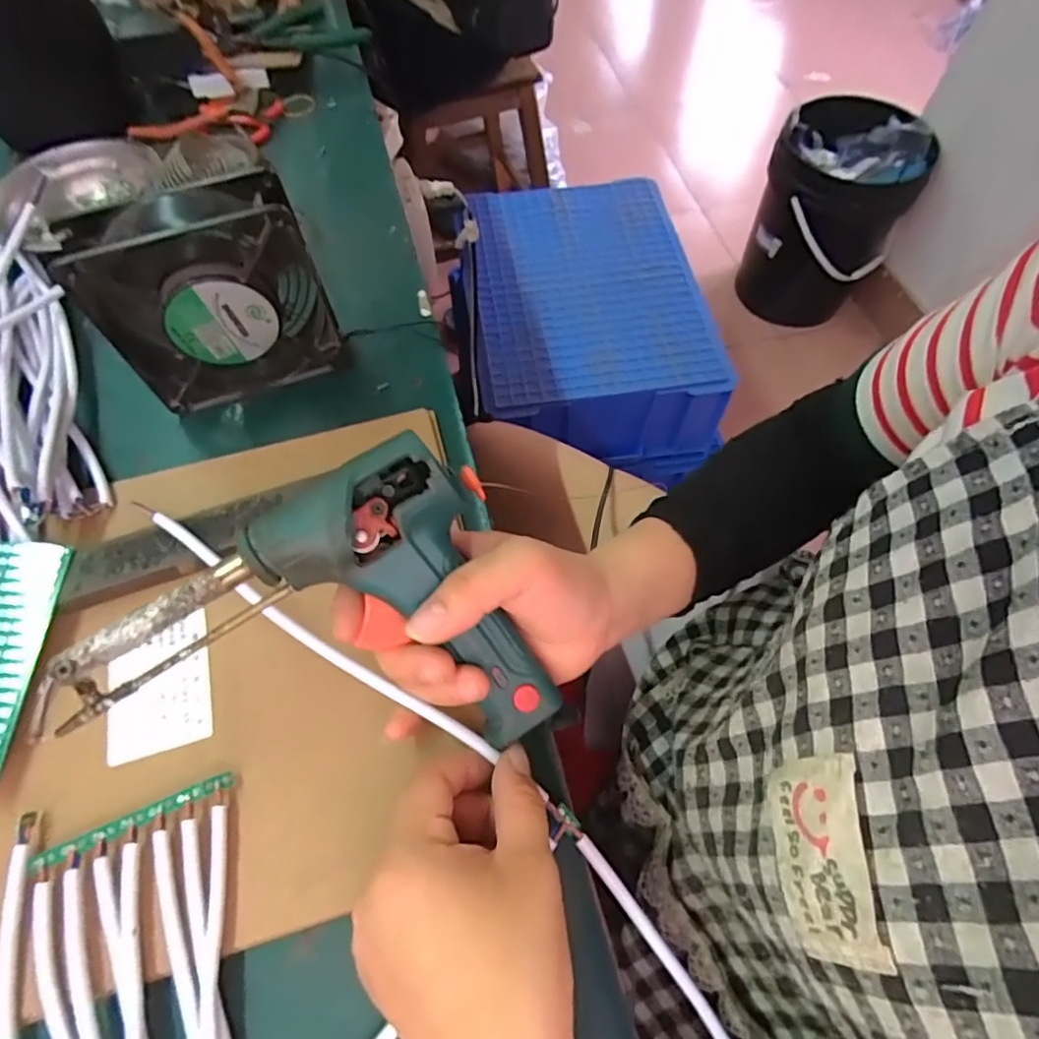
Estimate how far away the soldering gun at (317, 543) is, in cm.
26.6
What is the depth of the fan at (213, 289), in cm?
35.6
